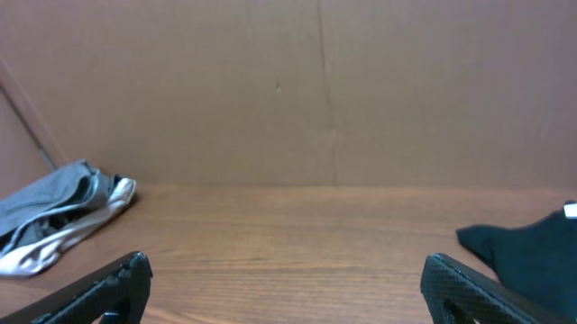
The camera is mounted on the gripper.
Question: Side of the dark garment at column 529, row 253 with respect to the end effector: left or right?
Answer: Right.

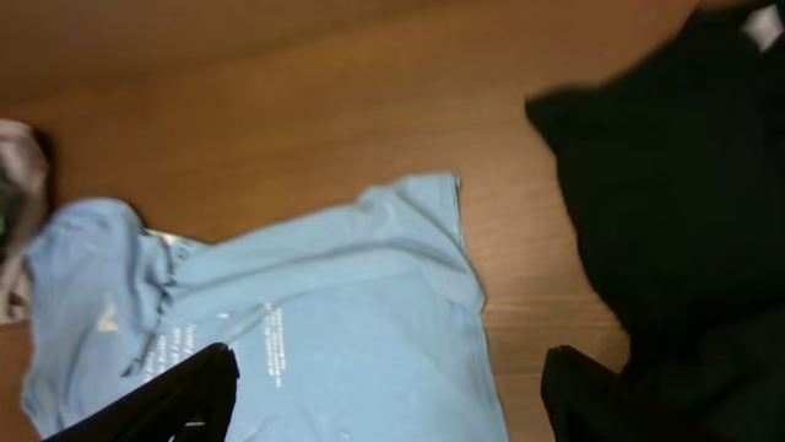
Question: Side of the dark garment at column 666, row 139 with respect to the end effector: left or right?
Answer: Right.

